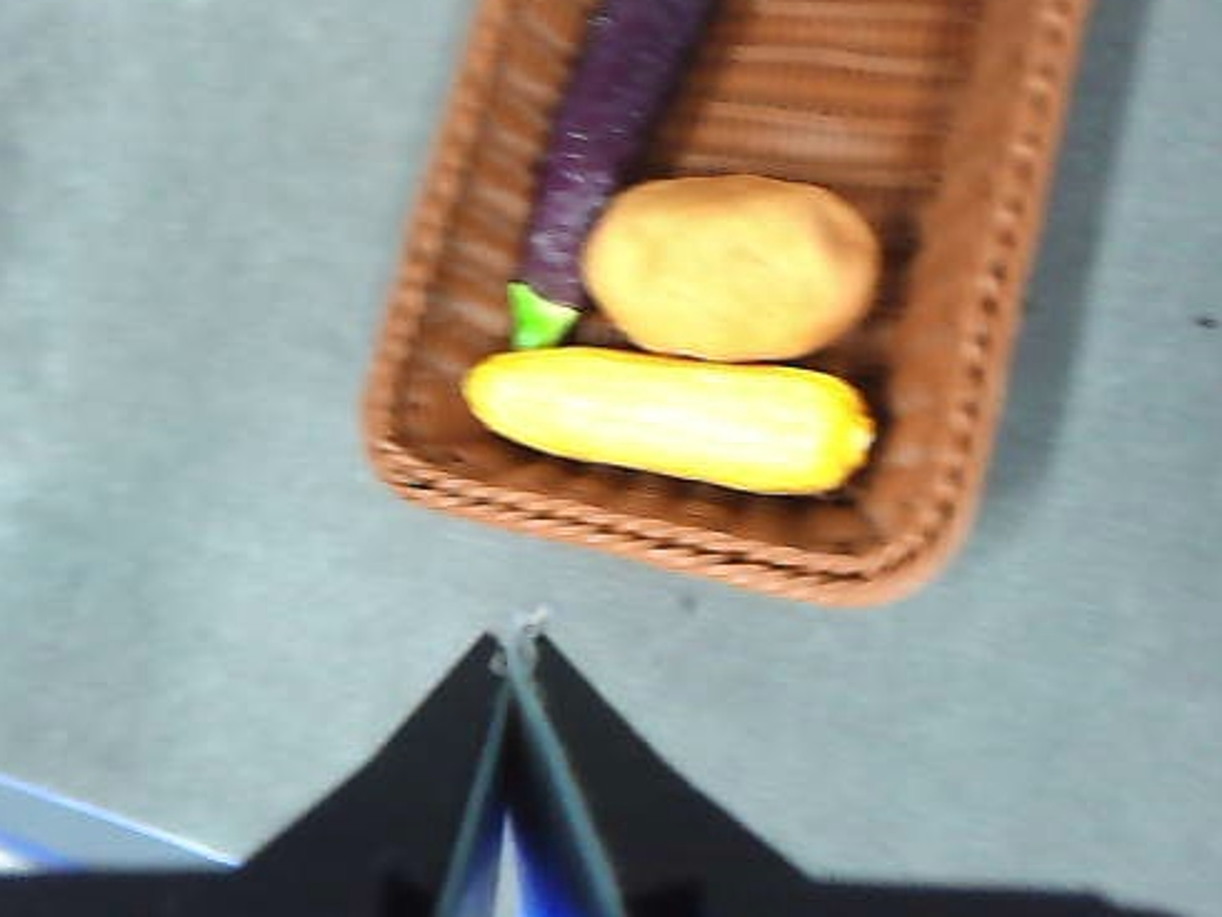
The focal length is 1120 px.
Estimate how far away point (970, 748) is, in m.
0.353
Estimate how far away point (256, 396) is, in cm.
46.0
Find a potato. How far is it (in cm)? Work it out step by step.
Pixel: (733, 268)
Endpoints: (581, 268), (880, 268)
Size in the image = 880 - 581 = 299 px
True size ≈ 9.3 cm
Depth = focal length · true size / size in the image = 1120 · 9.3 / 299 = 34.8 cm
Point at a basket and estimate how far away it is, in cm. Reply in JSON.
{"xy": [983, 321], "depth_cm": 31.9}
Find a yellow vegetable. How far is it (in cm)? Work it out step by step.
Pixel: (670, 418)
Endpoints: (465, 398), (872, 440)
Size in the image = √((872 - 465)² + (440 - 398)²) = 409 px
True size ≈ 13.2 cm
Depth = focal length · true size / size in the image = 1120 · 13.2 / 409 = 36.1 cm
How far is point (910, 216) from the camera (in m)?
0.383
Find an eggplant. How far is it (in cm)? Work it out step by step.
Pixel: (613, 68)
Endpoints: (565, 83), (659, 125)
Size in the image = √((659 - 565)² + (125 - 83)²) = 103 px
True size ≈ 3.6 cm
Depth = focal length · true size / size in the image = 1120 · 3.6 / 103 = 39.1 cm
